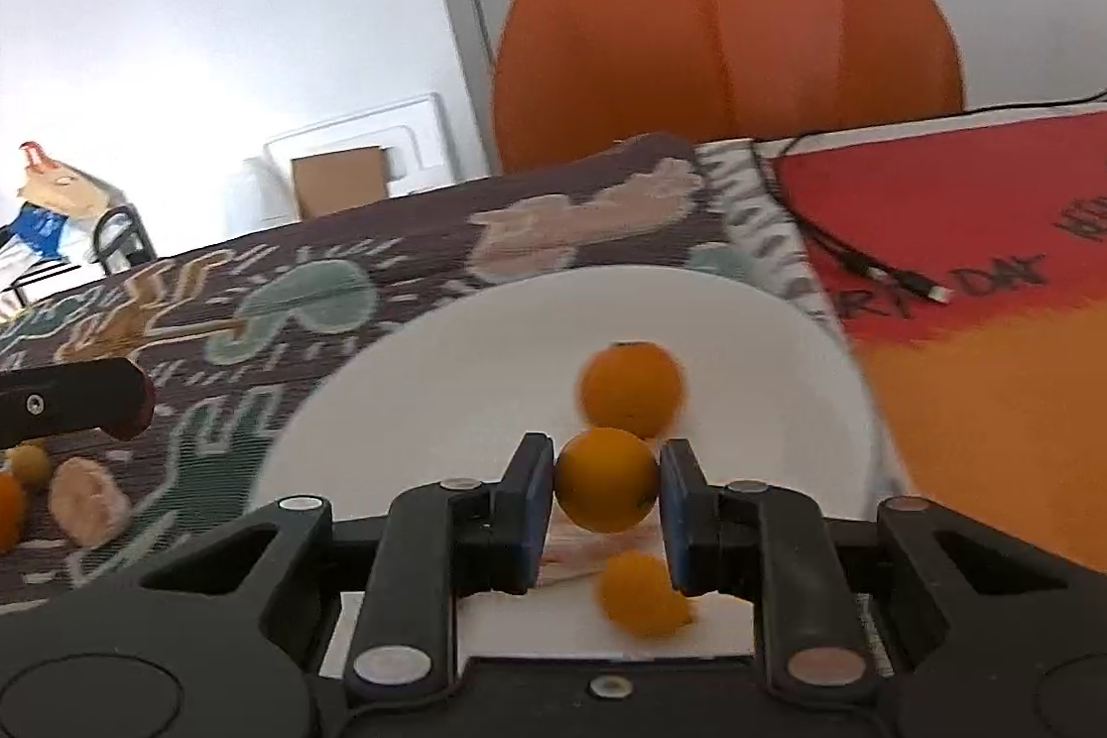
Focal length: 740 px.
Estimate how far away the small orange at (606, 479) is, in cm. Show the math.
Actual size ≈ 1.9 cm
Opposite edges: (606, 428), (606, 533)
Size in pixels = 533 - 428 = 105 px
Depth = focal length * actual size / size in pixels = 740 * 1.9 / 105 = 13.4 cm
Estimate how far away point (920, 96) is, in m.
0.690
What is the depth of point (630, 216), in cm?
43.4
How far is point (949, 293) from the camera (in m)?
0.326
